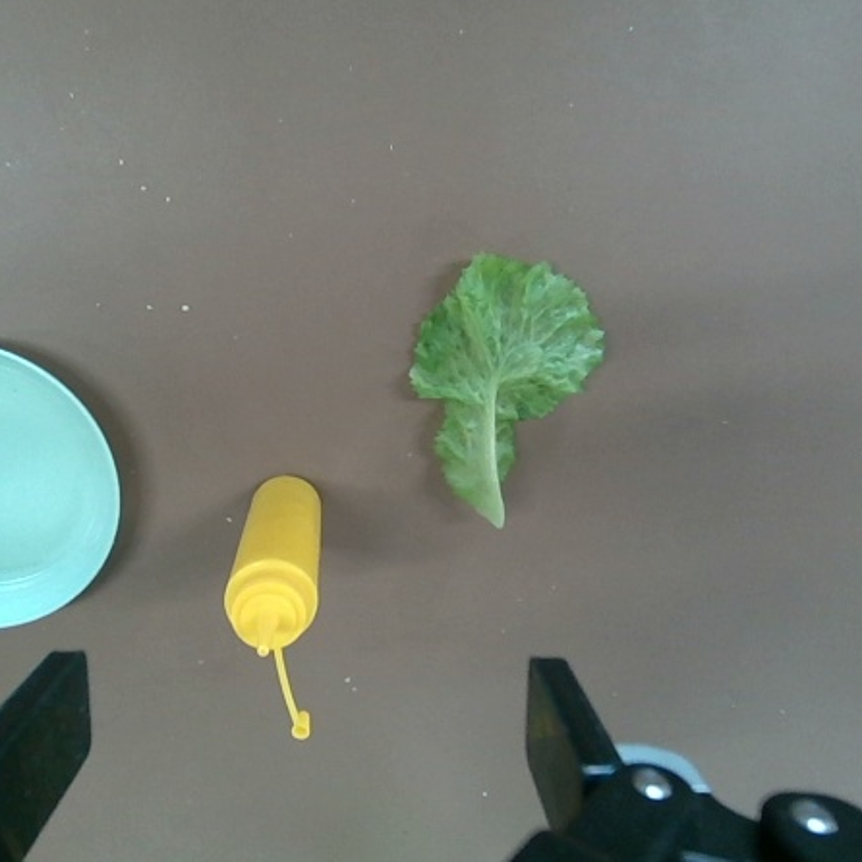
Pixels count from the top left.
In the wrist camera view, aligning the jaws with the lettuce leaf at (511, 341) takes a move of eleven centimetres to the right and six centimetres up.
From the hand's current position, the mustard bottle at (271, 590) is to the left.
